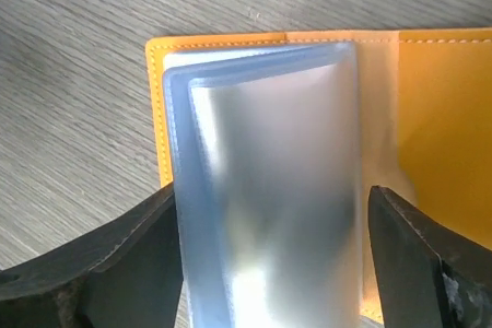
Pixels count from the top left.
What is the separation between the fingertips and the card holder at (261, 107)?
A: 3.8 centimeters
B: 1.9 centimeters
A: 3.8 centimeters
